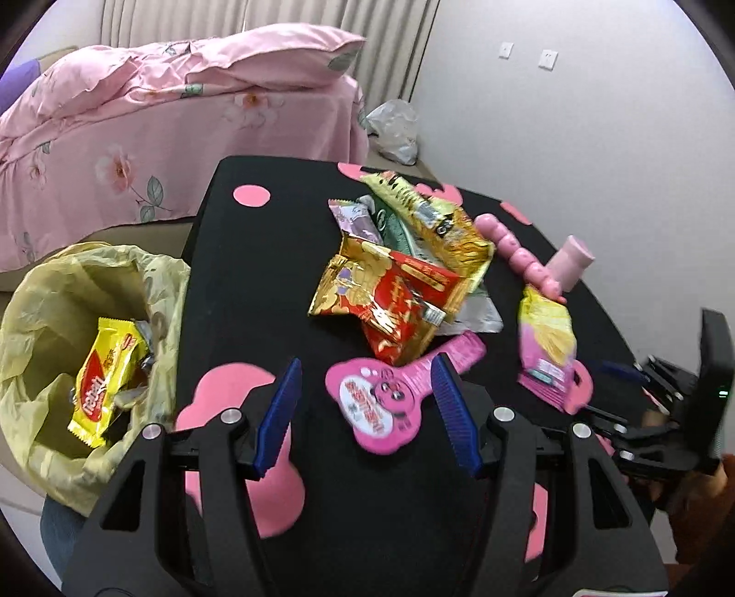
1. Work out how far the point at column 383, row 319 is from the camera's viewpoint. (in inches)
6.2 in
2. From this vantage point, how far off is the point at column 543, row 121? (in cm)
74.2 cm
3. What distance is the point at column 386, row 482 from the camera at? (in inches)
4.6 in
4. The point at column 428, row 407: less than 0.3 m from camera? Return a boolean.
true
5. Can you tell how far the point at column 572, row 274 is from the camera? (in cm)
30.6 cm
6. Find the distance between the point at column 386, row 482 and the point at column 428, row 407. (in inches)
2.1 in
